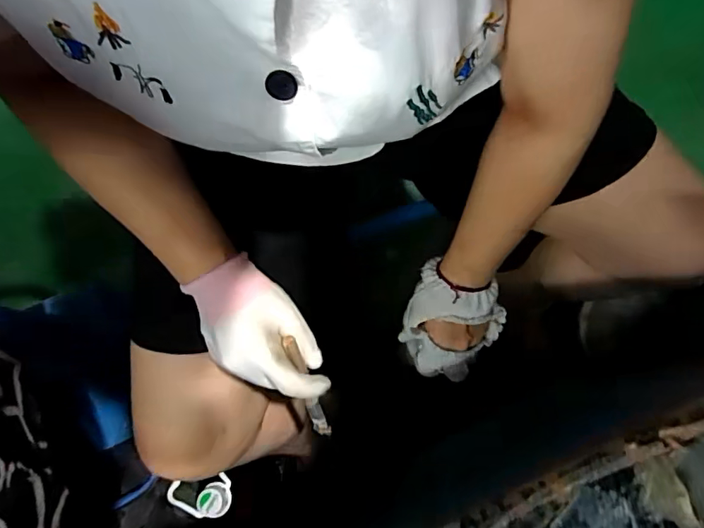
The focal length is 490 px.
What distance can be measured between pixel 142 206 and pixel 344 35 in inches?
8.33

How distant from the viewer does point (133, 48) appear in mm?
237

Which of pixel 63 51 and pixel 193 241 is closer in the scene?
pixel 63 51

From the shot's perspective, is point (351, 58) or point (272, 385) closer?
point (351, 58)

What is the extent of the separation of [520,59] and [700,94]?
1.176m

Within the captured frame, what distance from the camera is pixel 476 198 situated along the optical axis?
1.350ft

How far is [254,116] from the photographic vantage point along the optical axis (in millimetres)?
268

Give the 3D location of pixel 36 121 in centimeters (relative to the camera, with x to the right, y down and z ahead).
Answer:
(-21.4, -9.7, 34.1)

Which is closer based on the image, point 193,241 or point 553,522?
point 553,522

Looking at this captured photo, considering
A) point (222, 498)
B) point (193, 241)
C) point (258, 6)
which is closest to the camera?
point (258, 6)

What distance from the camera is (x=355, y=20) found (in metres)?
0.231

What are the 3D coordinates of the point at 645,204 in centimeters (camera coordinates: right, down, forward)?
(29.5, -6.0, 47.5)

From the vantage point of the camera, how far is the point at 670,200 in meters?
0.458

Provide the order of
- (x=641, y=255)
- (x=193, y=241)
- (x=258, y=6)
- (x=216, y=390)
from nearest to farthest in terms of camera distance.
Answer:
(x=258, y=6) → (x=193, y=241) → (x=216, y=390) → (x=641, y=255)

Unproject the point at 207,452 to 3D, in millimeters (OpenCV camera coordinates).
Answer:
(-127, 167, 446)

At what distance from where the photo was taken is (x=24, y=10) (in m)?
0.225

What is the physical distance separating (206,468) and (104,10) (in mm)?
379

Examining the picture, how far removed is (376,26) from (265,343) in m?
0.241

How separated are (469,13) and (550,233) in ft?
1.242

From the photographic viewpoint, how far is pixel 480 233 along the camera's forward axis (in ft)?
1.365

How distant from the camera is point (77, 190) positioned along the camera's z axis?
3.120ft

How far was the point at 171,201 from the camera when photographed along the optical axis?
1.241ft

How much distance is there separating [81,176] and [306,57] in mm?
208
